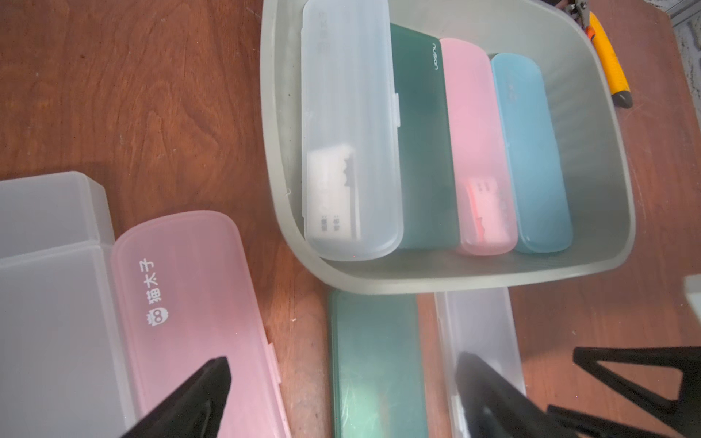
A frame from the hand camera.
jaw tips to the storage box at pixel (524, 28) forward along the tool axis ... 26.9 cm
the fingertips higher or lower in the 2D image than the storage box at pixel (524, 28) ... Lower
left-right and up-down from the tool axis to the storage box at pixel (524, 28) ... Right 19.7 cm; up 14.8 cm
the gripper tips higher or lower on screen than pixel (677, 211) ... Lower
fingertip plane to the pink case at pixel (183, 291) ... 5.9 cm
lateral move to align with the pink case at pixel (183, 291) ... Left 10.2 cm
